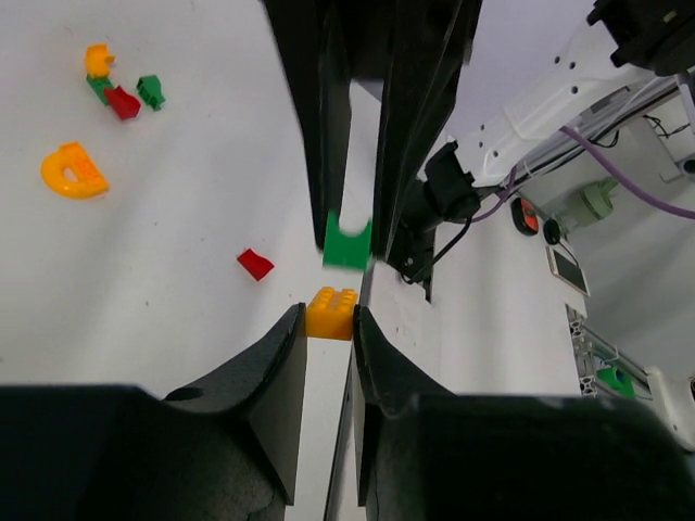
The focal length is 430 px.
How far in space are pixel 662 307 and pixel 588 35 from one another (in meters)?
1.15

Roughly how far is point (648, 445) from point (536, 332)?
2.653 ft

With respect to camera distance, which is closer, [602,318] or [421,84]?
[421,84]

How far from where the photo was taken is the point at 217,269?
0.41 meters

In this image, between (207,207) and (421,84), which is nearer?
(421,84)

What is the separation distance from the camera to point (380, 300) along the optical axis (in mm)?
530

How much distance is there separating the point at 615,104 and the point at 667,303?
78.1 centimetres

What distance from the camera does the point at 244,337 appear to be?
1.310ft

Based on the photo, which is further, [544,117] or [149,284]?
[544,117]

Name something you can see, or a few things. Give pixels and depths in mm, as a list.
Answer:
- orange brick (331, 313): 133 mm

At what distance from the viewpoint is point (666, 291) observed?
1.19 meters

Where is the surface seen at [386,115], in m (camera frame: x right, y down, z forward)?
(0.012, -0.045, 0.129)

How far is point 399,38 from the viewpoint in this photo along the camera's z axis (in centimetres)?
11.7

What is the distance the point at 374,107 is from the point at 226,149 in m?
0.34

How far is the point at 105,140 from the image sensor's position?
1.287 feet

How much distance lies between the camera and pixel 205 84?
50.1 cm

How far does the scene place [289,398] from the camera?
7.2 cm

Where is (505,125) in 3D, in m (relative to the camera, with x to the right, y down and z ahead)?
(0.172, -0.149, 0.456)
